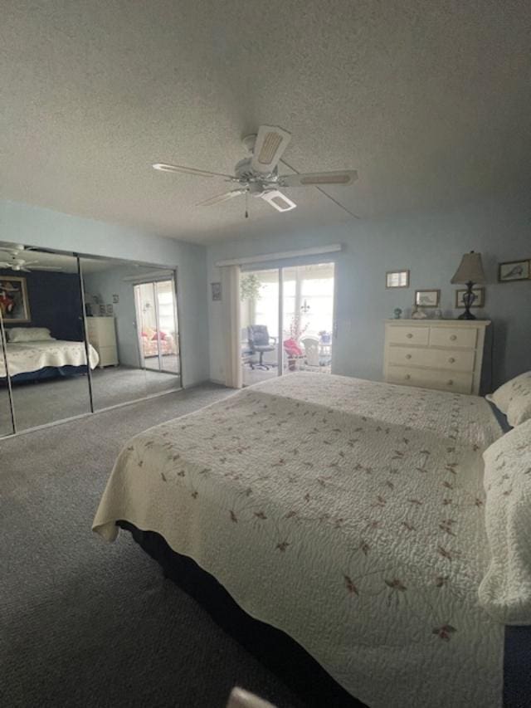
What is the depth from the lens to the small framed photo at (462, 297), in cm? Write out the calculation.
Edge pixels: (454, 297), (484, 297)
Physical size across the view ≈ 30.5 cm
Apparent size = 484 - 454 = 30 px
Focal length ≈ 290 px
Depth = focal length * physical size / apparent size = 290 * 30.5 / 30 = 294.8 cm
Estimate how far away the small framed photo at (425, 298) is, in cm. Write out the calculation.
Edge pixels: (414, 298), (440, 298)
Physical size across the view ≈ 28.4 cm
Apparent size = 440 - 414 = 26 px
Depth = focal length * physical size / apparent size = 290 * 28.4 / 26 = 316.8 cm
